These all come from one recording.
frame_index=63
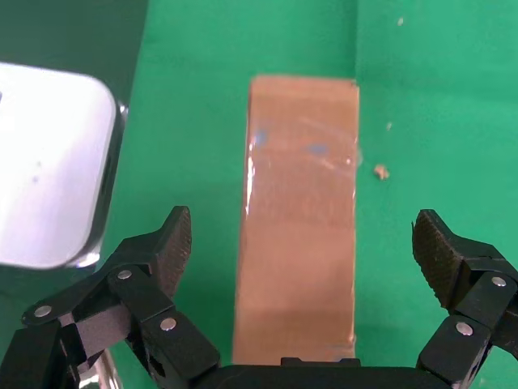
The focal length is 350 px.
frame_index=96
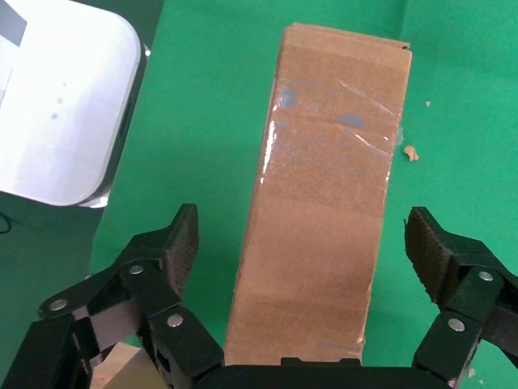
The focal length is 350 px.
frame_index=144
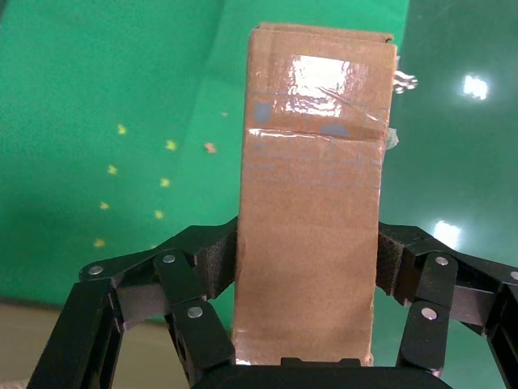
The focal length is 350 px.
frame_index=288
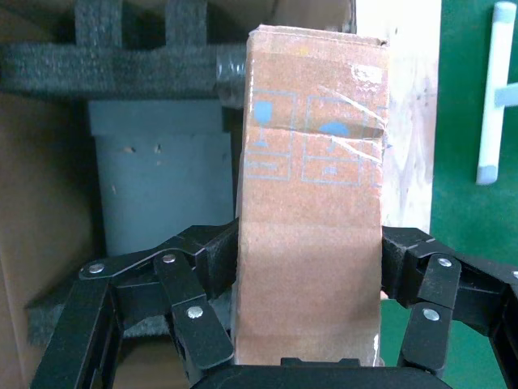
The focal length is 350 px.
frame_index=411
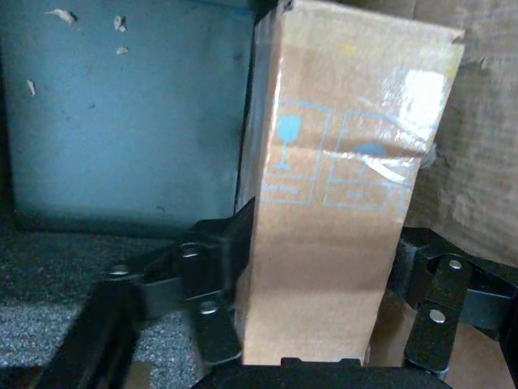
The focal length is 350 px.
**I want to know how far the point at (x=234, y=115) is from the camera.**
284 mm

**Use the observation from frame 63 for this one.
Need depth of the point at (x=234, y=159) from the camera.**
372 mm

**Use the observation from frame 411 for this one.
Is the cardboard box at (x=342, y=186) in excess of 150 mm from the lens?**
no

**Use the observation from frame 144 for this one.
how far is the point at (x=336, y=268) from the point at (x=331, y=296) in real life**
10 mm

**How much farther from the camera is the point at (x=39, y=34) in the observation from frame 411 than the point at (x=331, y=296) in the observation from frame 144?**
119 mm

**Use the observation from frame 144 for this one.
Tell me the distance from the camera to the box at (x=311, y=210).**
126 mm

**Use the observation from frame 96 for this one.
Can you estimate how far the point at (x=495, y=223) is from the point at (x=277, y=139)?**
295 mm

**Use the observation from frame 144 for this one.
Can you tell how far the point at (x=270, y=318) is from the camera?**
129 mm

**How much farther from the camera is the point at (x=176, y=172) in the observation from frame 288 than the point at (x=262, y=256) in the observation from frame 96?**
325 mm

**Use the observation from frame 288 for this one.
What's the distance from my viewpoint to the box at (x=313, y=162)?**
124 mm

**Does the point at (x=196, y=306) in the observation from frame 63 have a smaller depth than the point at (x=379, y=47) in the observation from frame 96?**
no

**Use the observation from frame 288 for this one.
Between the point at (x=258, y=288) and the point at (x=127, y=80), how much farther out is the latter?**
215 mm

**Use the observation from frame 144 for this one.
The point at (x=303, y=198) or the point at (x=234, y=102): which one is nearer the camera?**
the point at (x=303, y=198)

